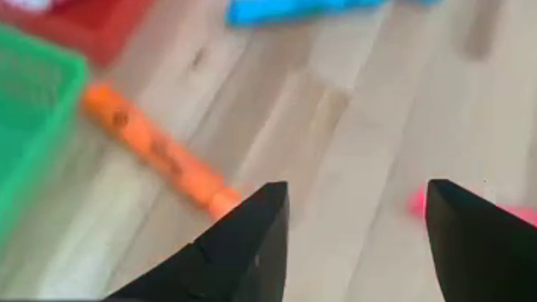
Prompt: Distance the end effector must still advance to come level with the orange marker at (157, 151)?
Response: 6.1 inches

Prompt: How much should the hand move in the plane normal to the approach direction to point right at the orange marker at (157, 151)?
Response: Left by 3.9 inches and down by 2.1 inches

